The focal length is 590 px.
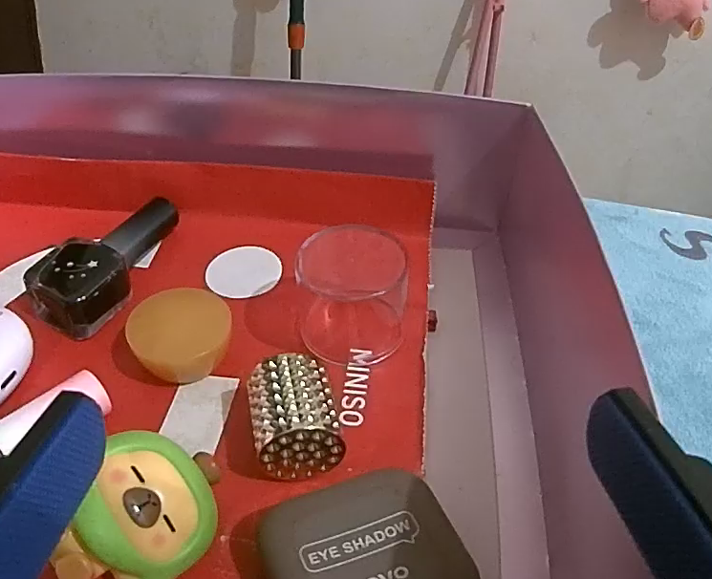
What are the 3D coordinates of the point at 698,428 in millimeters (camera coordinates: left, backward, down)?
(-126, -187, 55)

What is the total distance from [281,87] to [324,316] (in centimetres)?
10.2

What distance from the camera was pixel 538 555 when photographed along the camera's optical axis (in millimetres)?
153

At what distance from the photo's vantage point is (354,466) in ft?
0.566

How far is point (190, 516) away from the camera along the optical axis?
13.2 centimetres

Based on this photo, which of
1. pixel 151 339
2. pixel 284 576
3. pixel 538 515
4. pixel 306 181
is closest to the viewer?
pixel 284 576

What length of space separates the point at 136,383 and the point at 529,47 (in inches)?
44.57

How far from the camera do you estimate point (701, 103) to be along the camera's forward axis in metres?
1.108

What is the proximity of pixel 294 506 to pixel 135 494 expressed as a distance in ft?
0.133

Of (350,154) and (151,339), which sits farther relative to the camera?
(350,154)

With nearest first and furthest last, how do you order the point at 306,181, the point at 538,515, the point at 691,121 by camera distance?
the point at 538,515 → the point at 306,181 → the point at 691,121

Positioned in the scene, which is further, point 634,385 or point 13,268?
point 13,268

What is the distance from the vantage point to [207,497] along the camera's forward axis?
13.8 centimetres

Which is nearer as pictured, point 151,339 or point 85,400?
point 85,400

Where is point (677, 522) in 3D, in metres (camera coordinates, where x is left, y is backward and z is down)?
(-0.048, -0.074, 0.036)

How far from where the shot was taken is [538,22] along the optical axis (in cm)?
105.8

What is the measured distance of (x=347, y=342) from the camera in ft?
0.693

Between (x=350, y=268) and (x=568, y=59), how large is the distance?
1.102m

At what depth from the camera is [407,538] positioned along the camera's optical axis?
0.443ft

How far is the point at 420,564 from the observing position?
0.130 meters

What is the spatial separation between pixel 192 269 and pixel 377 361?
0.294 ft

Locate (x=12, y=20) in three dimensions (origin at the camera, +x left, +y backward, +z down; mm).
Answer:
(792, -1073, -599)
